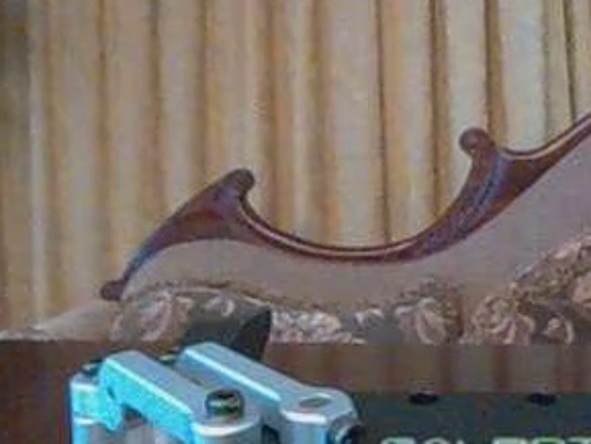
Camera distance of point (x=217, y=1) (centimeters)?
245.8 centimeters

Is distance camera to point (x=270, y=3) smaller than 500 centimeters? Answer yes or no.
yes

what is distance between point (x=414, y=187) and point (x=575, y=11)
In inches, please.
27.2 inches

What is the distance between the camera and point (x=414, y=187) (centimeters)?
233.0 centimeters

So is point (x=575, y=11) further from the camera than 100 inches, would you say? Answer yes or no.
no

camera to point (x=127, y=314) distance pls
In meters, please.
1.730 meters

